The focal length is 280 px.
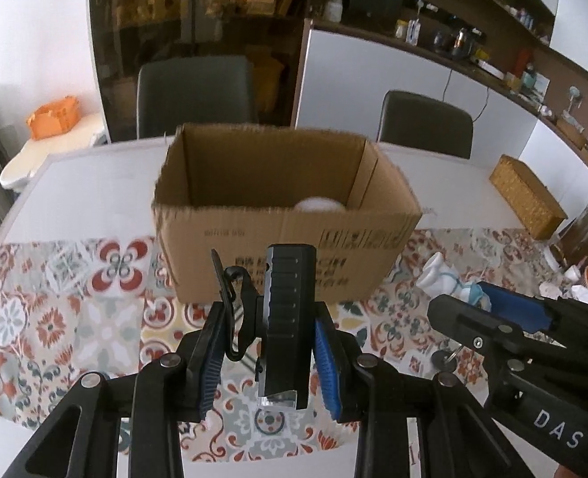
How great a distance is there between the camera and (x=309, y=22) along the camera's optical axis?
2.438ft

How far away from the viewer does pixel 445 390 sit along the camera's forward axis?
0.209 ft

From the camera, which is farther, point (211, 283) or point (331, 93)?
point (331, 93)

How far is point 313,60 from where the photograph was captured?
841 millimetres

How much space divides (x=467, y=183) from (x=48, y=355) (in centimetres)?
90.6

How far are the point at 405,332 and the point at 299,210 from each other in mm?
228

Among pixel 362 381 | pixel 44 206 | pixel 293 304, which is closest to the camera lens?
pixel 362 381

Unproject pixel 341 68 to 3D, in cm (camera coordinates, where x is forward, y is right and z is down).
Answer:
(87.4, 19.1, -63.4)

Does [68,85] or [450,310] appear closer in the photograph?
[450,310]

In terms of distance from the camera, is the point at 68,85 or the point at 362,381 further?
the point at 68,85

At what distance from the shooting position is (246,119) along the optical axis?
0.815 metres

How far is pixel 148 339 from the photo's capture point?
25.9 centimetres

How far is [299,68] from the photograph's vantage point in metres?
0.885

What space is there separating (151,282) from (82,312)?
0.340ft

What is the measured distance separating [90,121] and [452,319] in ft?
5.317

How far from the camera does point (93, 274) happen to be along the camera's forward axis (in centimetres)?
29.4

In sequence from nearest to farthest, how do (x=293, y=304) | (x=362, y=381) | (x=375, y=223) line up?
(x=362, y=381) < (x=293, y=304) < (x=375, y=223)

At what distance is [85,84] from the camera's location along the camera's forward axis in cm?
98.2

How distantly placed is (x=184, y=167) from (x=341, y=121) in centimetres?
90.6

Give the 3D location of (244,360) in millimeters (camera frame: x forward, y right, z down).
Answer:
(267, -50, 129)

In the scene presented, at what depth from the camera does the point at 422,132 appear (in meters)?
0.668

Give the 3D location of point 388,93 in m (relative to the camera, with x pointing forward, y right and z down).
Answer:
(0.603, 0.249, -0.369)

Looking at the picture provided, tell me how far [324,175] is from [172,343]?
0.278 m
